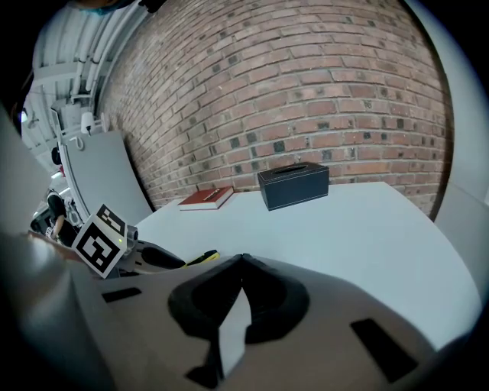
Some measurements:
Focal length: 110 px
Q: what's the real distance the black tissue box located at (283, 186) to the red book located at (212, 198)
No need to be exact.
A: approx 29 centimeters
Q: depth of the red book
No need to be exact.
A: 46 centimeters from the camera.
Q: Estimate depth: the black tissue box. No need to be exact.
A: Its depth is about 31 centimeters.
